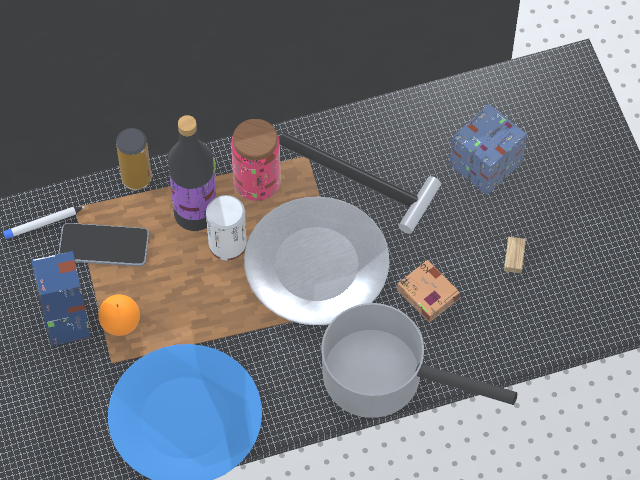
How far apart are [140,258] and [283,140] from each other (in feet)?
1.108

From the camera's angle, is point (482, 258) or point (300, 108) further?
point (300, 108)

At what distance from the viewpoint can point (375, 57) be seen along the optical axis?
4498mm

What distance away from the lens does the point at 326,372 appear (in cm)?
364.6

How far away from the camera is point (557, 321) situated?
378.0 cm

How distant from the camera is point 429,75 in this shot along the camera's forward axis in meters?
4.628

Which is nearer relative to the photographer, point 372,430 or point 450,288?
point 450,288

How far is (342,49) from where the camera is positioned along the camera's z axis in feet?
14.542

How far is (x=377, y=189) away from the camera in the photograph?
3.881 metres

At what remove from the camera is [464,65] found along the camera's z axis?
4.638 meters

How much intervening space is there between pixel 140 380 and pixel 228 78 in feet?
2.916

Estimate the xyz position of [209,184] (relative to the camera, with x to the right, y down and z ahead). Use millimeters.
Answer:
(-188, -94, 3743)

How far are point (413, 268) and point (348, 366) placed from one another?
221 mm

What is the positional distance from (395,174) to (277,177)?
0.218m

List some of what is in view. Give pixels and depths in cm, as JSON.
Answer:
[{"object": "pot", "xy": [384, 363], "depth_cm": 373.7}, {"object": "box", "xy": [487, 149], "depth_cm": 382.6}]

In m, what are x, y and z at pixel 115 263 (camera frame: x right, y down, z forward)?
(-0.354, 0.041, 3.819)

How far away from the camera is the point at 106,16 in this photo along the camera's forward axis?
4.077 metres
